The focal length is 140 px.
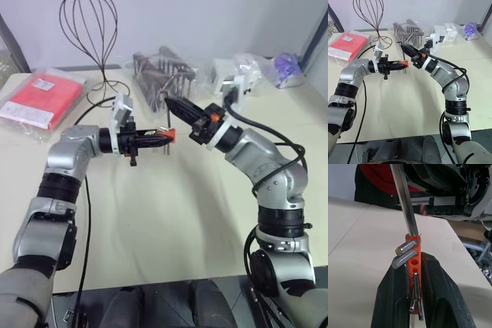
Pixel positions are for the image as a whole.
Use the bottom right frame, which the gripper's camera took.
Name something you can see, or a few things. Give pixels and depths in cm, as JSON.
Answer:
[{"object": "loose hex key", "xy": [404, 205], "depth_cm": 7.9}]

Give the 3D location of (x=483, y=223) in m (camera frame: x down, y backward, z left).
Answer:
(-0.038, -0.226, -0.119)

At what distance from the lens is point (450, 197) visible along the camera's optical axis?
121 mm

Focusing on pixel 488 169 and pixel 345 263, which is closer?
pixel 488 169

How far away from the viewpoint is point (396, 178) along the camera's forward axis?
69mm

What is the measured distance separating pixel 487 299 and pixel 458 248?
197 millimetres

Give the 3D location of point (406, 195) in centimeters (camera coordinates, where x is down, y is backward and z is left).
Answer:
(-2.9, -7.5, 0.2)

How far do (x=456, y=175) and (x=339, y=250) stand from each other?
288 mm

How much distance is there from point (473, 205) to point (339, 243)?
308 millimetres

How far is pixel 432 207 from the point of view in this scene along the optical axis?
12.7 cm

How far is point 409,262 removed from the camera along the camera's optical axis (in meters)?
0.078

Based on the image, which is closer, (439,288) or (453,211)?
(439,288)

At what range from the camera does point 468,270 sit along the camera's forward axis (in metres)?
0.366

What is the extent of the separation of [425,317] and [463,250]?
1.401 ft

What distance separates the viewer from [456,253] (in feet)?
1.419

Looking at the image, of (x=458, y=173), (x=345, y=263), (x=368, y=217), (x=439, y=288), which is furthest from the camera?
(x=368, y=217)

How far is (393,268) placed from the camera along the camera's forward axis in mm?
71

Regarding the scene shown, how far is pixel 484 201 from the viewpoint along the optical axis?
12.7 cm
